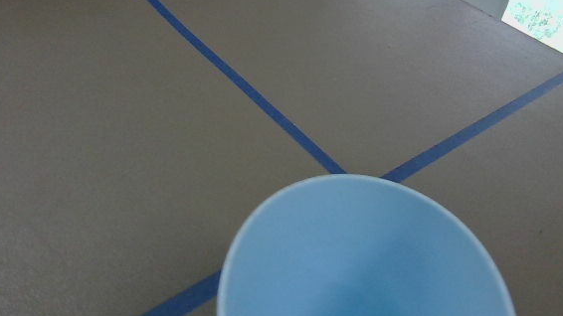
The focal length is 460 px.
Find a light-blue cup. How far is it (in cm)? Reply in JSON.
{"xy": [347, 262], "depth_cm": 17.2}
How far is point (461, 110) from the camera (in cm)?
38.9
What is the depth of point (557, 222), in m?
0.304
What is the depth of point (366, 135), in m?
0.331
